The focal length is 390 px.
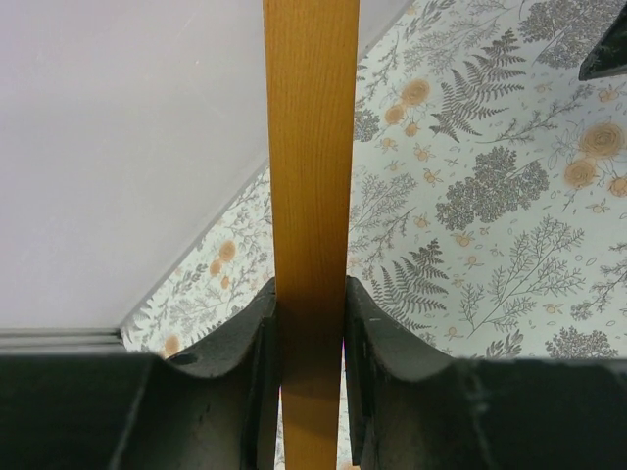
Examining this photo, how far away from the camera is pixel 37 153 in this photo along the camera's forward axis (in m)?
0.49

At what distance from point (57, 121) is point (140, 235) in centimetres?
24.9

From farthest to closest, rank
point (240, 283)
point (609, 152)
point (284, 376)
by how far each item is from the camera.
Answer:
1. point (240, 283)
2. point (609, 152)
3. point (284, 376)

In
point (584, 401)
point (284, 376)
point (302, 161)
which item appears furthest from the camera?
point (284, 376)

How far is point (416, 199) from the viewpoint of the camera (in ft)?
1.69

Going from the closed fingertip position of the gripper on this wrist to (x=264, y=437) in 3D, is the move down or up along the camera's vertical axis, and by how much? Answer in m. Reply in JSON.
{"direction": "down", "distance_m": 0.025}

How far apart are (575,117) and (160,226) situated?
0.64 m

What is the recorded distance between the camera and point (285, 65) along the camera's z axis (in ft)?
0.29

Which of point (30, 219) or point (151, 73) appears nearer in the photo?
point (151, 73)

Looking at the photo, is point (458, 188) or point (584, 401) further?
point (458, 188)

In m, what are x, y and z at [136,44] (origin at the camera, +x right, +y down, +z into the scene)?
(-0.220, -0.231, 0.458)

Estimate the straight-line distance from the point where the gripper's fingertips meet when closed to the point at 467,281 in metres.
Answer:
0.36

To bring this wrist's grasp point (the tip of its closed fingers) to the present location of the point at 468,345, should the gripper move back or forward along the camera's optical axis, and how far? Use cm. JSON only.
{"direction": "forward", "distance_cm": 29.6}

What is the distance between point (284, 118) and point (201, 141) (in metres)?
0.55

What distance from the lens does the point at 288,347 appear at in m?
0.13

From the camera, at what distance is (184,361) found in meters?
0.07

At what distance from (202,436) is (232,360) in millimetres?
20

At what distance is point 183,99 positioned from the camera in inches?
21.15

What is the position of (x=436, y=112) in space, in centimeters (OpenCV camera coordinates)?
(16.0, -16.9, 52.2)

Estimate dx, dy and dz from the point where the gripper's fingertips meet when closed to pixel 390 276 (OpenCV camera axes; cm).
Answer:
(9.7, 3.5, 36.4)

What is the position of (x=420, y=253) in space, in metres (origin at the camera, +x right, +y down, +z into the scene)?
(0.131, 0.022, 0.498)

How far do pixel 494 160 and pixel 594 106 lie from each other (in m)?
0.11

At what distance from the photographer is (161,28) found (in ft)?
1.51

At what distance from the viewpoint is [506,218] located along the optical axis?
449mm

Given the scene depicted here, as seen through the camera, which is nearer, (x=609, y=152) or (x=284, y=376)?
(x=284, y=376)

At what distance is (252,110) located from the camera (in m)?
0.60

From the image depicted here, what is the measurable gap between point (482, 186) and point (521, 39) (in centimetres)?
19.4
